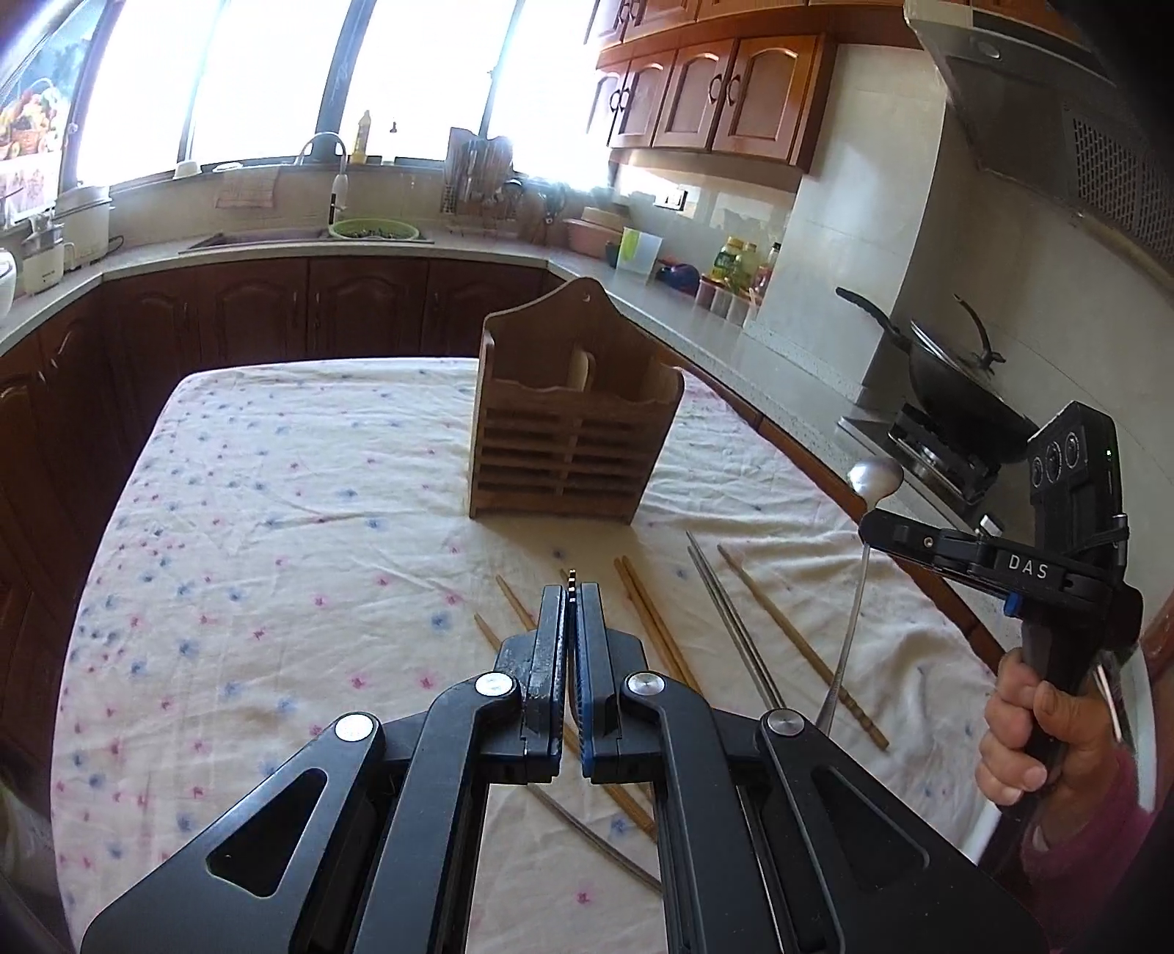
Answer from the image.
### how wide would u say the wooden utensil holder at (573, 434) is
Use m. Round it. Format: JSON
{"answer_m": 0.15}

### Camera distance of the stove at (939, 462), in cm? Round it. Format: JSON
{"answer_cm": 58}

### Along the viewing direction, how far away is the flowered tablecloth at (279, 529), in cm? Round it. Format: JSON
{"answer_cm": 29}

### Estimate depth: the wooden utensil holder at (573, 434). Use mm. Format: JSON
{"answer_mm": 328}

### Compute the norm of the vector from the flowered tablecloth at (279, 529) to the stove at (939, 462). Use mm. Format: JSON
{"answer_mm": 900}

